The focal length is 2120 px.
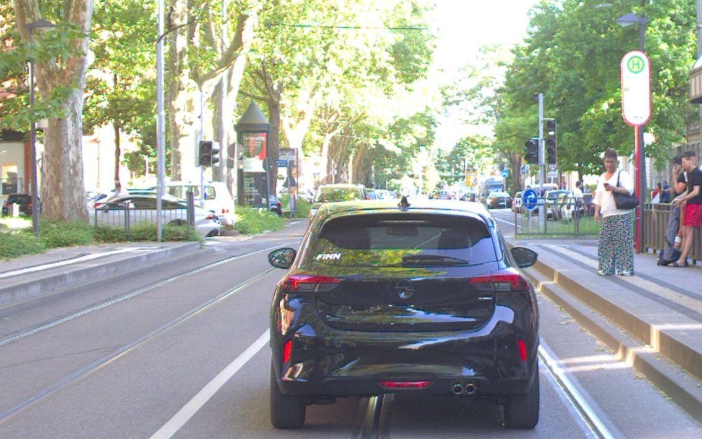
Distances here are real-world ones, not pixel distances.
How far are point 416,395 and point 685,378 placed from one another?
3.41 metres

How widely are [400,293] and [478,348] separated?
22.5 inches

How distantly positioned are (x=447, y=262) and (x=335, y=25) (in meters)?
58.9

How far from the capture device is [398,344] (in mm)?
12473

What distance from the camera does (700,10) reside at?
75.2 m

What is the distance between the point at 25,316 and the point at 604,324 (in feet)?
23.3

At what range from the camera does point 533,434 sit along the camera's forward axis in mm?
13011

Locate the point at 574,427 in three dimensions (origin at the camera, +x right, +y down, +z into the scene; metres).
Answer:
(1.43, 1.32, 13.49)

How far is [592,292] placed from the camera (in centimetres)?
2698

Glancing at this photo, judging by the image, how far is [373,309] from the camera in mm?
12700

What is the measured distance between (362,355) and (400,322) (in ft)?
1.00

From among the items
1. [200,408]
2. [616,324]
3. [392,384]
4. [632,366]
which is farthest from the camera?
[616,324]

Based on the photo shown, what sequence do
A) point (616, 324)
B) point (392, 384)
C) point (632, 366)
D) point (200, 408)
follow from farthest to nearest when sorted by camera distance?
point (616, 324), point (632, 366), point (200, 408), point (392, 384)

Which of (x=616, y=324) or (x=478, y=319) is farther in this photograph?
(x=616, y=324)

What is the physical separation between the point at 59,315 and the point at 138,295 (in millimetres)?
4585

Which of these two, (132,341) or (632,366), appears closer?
(632,366)

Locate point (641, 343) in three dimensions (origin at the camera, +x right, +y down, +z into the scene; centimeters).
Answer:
(256, 109, 1861)

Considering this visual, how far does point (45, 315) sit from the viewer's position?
25.7 m

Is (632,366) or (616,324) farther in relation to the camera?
(616,324)

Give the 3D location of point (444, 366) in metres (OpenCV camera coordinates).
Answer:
(0.55, 0.86, 12.50)

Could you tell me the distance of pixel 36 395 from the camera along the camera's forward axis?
1593 cm

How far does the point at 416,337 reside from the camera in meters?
12.5

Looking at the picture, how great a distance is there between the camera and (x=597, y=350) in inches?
768
